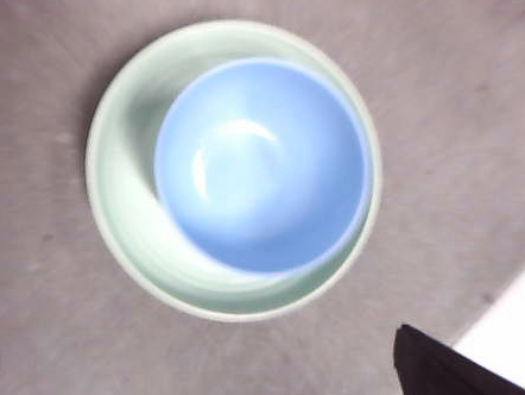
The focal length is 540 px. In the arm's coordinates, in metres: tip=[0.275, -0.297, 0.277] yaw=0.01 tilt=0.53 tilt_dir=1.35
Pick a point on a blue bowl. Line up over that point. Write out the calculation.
Blue bowl: pixel (264, 174)
Going straight down, the gripper lands at: (150, 314)
Error right in the image ≈ 0.082 m
Error up in the image ≈ 0.100 m
Image right, in the arm's axes = (cos(yaw), sin(yaw)) = (cos(0.01), sin(0.01)) = (1.000, 0.010)
Image up, in the arm's axes = (-sin(yaw), cos(yaw)) = (-0.010, 1.000)
Move = error right * image right + error up * image up = 0.082 * (1.000, 0.010) + 0.100 * (-0.010, 1.000) = (0.081, 0.101) m
Goal = tip + move = (0.275, -0.297) + (0.081, 0.101) = (0.356, -0.196) m
Distance to move = sqrt(0.081^2 + 0.101^2) = 0.129 m
Lined up before moving (within 0.02 m)? 0.129 >= 0.02, so no
